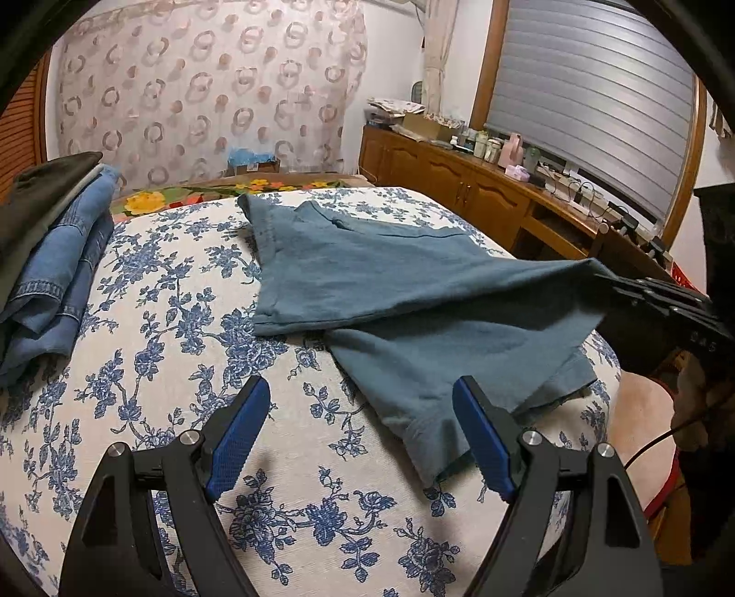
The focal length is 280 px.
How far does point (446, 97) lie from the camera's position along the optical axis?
159.8 centimetres

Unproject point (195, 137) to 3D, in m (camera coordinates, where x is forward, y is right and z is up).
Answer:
(1.355, -1.058, 1.108)

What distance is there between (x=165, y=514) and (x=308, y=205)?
1.045 feet

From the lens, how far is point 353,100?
1704 mm

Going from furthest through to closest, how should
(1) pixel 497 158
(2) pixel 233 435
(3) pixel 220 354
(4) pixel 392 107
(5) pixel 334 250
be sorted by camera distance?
(4) pixel 392 107
(1) pixel 497 158
(5) pixel 334 250
(3) pixel 220 354
(2) pixel 233 435

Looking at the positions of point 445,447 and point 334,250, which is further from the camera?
point 334,250

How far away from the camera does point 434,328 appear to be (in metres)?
0.179

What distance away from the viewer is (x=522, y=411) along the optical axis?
0.149m

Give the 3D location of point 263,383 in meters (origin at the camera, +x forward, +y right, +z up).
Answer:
(0.107, -0.039, -0.029)

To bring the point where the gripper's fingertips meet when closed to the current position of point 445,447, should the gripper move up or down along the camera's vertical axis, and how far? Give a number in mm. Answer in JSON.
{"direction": "down", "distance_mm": 24}

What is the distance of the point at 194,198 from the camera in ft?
3.134

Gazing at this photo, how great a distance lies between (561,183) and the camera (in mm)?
1194

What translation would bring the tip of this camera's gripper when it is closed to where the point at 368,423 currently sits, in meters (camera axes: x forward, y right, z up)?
(0.015, 0.004, -0.026)

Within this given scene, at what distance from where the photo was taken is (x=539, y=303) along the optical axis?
0.163 meters

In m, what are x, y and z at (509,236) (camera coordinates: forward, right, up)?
(1.239, 0.729, 0.363)

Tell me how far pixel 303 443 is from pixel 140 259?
9.31 inches

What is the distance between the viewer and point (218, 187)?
106.0 cm

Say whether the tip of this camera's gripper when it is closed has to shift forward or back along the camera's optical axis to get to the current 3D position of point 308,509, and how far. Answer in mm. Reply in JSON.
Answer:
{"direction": "back", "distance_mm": 24}

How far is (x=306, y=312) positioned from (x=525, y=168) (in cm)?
158.7

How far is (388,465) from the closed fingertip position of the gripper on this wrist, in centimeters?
4.6

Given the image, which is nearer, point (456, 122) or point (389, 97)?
point (456, 122)

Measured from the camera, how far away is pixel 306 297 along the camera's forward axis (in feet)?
0.662

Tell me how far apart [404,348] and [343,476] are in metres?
0.082

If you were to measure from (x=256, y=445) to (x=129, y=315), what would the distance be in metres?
0.147

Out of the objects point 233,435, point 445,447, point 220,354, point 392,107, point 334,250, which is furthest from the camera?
point 392,107

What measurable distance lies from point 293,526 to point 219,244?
0.247 meters

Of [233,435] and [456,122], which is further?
[456,122]
